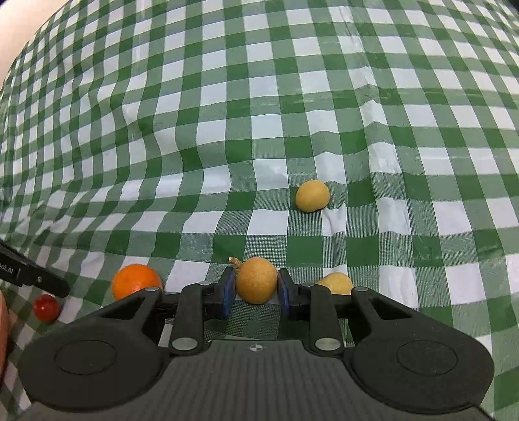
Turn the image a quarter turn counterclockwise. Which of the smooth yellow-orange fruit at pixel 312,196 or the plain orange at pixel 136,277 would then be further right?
the plain orange
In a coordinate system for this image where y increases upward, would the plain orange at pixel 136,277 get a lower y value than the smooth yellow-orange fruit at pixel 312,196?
yes
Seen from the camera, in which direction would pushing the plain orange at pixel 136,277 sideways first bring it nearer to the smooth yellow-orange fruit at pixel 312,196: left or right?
right
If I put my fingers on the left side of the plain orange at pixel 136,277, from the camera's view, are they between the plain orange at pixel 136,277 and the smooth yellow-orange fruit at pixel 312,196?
no
